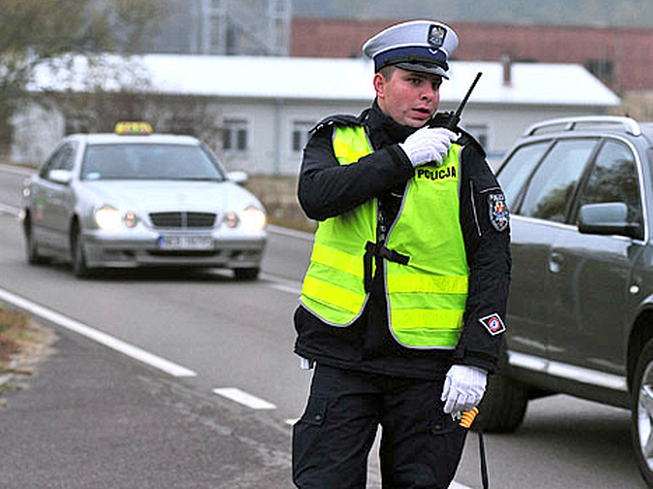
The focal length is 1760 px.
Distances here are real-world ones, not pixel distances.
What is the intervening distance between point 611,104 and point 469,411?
2836 inches

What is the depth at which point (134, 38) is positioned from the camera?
214ft

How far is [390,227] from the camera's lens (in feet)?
15.3

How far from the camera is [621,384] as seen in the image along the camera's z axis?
316 inches

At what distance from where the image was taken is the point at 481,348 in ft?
15.0

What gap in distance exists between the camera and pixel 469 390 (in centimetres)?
455

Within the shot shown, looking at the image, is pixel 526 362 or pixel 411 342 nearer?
pixel 411 342

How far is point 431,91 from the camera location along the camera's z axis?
4.72 meters

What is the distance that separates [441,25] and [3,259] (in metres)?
16.6

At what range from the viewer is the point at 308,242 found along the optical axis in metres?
25.4

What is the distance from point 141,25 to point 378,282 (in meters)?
61.2

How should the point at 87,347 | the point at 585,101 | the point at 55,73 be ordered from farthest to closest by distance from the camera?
1. the point at 585,101
2. the point at 55,73
3. the point at 87,347

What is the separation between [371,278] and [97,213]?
13364 millimetres

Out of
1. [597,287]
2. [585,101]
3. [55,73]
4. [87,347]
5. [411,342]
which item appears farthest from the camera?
[585,101]

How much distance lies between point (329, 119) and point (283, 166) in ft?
223

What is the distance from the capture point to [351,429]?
462 centimetres

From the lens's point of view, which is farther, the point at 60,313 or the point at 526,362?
the point at 60,313

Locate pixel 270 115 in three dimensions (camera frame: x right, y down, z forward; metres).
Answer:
(-2.36, -5.47, 74.21)

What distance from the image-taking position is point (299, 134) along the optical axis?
2921 inches

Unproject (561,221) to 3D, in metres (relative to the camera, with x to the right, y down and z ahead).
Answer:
(1.20, -0.12, 9.02)

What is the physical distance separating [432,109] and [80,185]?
1415 centimetres

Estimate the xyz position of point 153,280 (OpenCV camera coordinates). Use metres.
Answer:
(-1.82, 0.37, 18.38)

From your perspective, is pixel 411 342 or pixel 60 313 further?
pixel 60 313
